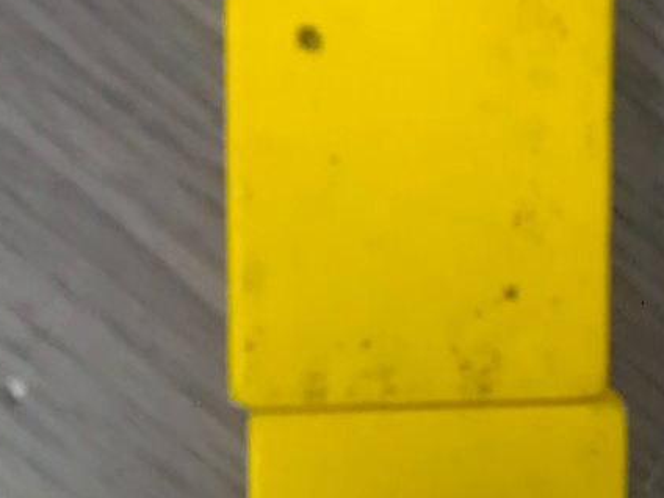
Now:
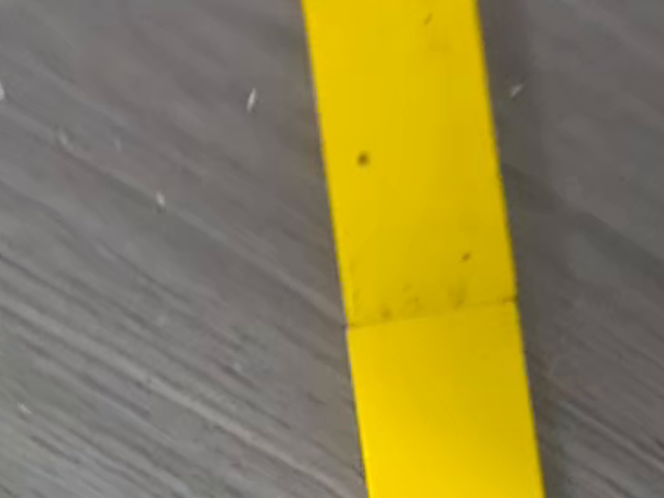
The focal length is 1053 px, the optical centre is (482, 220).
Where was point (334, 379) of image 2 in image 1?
[213, 442]
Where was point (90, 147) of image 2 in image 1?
out of view
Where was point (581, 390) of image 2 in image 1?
out of view
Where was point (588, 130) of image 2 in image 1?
out of view
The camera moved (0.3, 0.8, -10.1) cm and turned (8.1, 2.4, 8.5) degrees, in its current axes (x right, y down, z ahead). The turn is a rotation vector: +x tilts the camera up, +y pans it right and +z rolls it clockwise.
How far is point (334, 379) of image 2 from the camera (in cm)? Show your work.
Same point in image 1: (213, 442)
Lens distortion: small, but non-square pixels can throw off triangulation
Estimated depth ≈ 18.9 cm
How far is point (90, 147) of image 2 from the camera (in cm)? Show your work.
Same point in image 1: out of view, so can't triangulate
Estimated depth ≈ 18.6 cm
